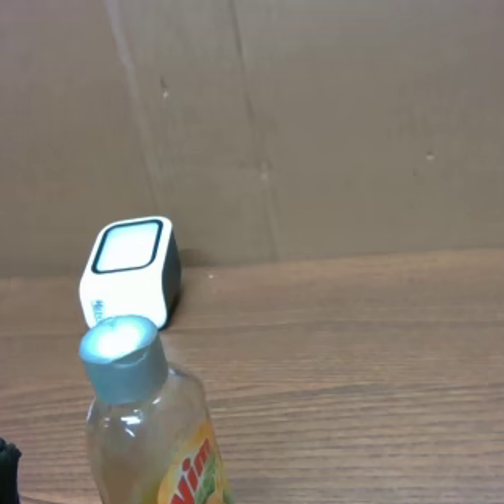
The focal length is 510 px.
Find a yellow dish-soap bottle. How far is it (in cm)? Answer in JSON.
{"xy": [149, 430], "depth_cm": 21.2}
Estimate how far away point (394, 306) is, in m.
0.509
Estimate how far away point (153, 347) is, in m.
0.209
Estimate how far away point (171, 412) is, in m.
0.217
